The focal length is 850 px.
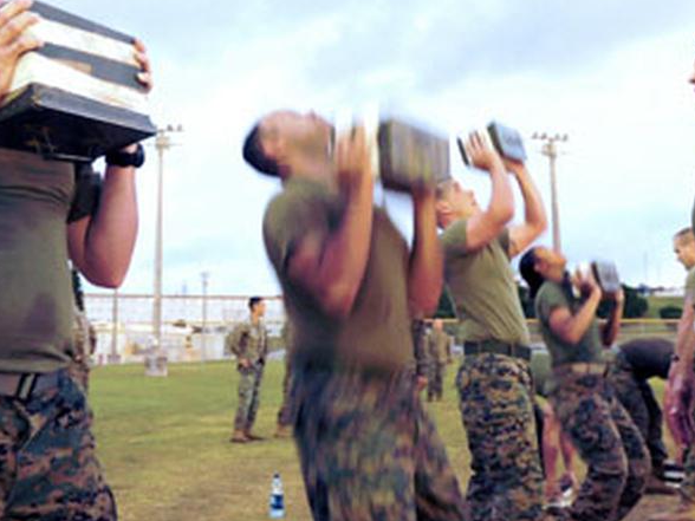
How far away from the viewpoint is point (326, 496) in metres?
2.70

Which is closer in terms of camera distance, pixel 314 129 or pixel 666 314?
pixel 314 129

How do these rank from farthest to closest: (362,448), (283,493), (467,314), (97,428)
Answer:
(97,428), (283,493), (467,314), (362,448)

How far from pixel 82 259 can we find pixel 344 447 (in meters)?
1.03

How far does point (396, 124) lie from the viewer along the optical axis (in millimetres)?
2565

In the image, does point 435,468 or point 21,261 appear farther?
point 435,468

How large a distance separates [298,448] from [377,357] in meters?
0.41

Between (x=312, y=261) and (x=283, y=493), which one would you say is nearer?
(x=312, y=261)

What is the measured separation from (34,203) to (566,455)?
6.74 metres

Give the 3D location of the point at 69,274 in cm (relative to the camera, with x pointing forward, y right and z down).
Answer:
(239, -78, 4)

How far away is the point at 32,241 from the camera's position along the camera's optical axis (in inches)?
88.8

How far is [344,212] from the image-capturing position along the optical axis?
2.70 m

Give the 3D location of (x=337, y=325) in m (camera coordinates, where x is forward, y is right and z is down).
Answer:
(2.79, -0.03, 0.21)

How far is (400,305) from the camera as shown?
9.54 feet

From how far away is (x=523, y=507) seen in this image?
4571 mm

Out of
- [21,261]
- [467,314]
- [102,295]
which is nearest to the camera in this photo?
[21,261]

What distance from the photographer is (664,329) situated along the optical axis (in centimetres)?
3884

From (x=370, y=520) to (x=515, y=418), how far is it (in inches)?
92.4

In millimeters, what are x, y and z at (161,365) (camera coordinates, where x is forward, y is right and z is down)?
(30621, -6678, 3775)

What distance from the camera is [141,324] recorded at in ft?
172

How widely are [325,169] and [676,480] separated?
21.7ft

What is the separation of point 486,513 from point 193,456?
6.38 metres

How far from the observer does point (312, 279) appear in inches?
108
